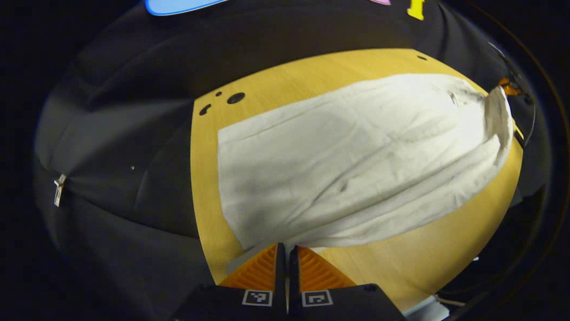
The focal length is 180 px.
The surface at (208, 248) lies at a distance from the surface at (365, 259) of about 8.4 inches.
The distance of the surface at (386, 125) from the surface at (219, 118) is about 14.4 inches.
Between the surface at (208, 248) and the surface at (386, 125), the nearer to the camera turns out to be the surface at (208, 248).
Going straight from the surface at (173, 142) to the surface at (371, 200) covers 22.7 inches.
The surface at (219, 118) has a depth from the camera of 15.3 inches.
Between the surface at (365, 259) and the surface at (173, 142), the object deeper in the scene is the surface at (173, 142).
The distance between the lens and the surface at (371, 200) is 7.3 inches.
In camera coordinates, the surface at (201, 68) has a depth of 15.2 inches.
